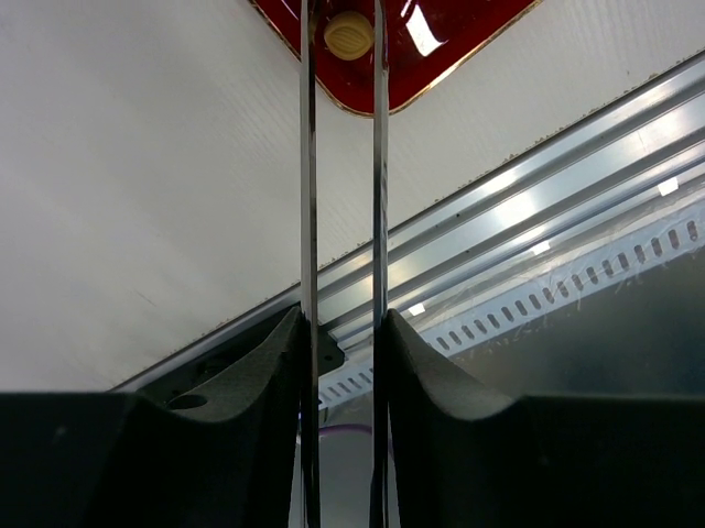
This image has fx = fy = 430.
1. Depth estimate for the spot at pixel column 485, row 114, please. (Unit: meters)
0.24 m
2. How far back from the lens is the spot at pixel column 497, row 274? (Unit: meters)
0.31 m
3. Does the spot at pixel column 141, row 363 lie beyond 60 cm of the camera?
no
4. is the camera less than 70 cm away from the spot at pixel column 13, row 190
yes
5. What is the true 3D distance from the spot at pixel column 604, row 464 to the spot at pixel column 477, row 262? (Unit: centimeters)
28 cm
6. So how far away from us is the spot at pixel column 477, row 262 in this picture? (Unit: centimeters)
30 cm
